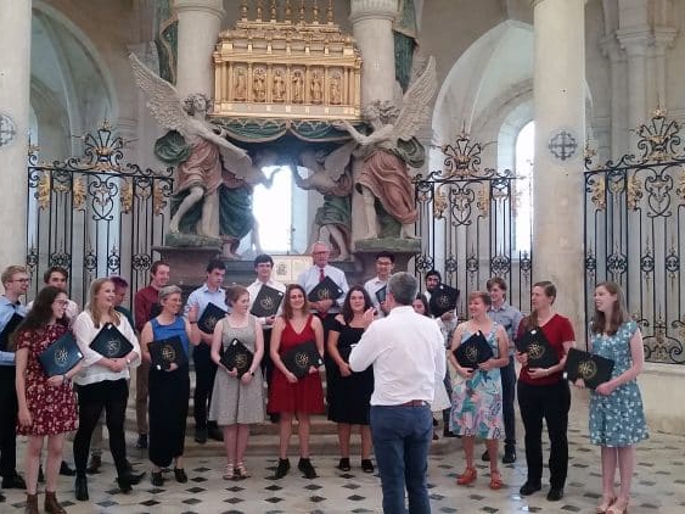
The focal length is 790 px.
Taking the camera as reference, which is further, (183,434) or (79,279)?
(79,279)

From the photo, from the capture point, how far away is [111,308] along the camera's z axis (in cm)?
574

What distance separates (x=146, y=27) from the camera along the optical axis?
1736 cm

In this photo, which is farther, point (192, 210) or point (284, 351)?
point (192, 210)

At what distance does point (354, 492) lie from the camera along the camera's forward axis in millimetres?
6211

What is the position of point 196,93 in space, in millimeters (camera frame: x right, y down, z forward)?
(-1891, -2120, 10220)

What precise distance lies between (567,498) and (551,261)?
169 inches

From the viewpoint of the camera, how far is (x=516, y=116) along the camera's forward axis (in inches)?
908

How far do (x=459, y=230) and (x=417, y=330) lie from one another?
16.6 meters

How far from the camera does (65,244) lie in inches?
437

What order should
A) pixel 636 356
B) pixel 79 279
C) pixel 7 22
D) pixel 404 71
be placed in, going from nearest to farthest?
pixel 636 356
pixel 7 22
pixel 404 71
pixel 79 279

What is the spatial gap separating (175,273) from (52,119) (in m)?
13.6

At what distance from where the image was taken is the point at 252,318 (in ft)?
21.7

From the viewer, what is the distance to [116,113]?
17671mm

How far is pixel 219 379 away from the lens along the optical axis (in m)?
6.44

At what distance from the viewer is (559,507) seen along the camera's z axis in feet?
19.5

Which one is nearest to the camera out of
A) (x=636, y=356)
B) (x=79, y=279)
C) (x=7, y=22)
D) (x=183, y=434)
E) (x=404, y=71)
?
(x=636, y=356)

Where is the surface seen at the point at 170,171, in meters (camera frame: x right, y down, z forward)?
(-2.33, -1.16, 10.70)

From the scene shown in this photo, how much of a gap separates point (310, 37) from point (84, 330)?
21.4ft

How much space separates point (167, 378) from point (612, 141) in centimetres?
1255

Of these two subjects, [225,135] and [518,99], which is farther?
[518,99]

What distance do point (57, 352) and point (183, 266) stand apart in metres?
5.19

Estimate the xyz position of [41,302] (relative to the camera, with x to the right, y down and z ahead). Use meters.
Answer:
(-1.98, 0.30, 5.17)
